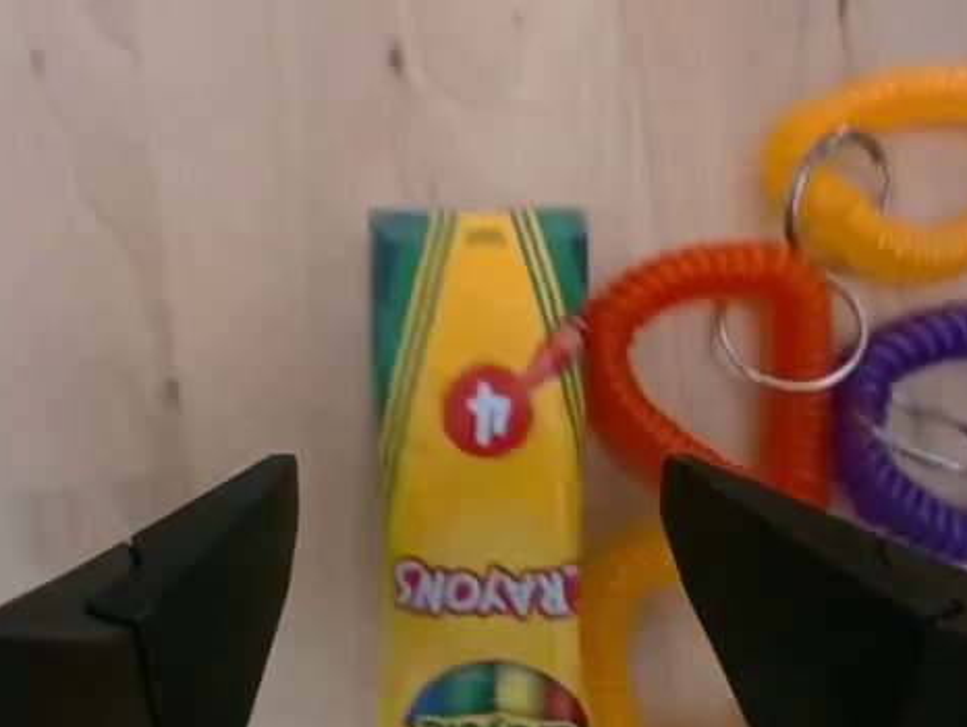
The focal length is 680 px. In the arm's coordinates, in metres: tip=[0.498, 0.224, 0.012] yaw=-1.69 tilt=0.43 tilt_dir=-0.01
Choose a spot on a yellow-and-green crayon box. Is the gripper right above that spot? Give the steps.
Yellow-and-green crayon box: pixel (480, 273)
Going straight down, the gripper lands at: (488, 488)
Error right in the picture ≈ -0.001 m
Error up in the picture ≈ 0.033 m
Picture right, in the arm's axes = (cos(yaw), sin(yaw)) = (cos(-1.69), sin(-1.69)) = (-0.119, -0.993)
Picture up, in the arm's axes = (-sin(yaw), cos(yaw)) = (0.993, -0.119)
Move = error right × picture right + error up × picture up = -0.001 × (-0.119, -0.993) + 0.033 × (0.993, -0.119) = (0.033, -0.003) m
New position = tip + move = (0.498, 0.224) + (0.033, -0.003) = (0.531, 0.221) m
Distance to move = √(0.033² + (-0.003)²) = 0.033 m
Lined up (within 0.02 m)? 0.033 ≥ 0.02, so no
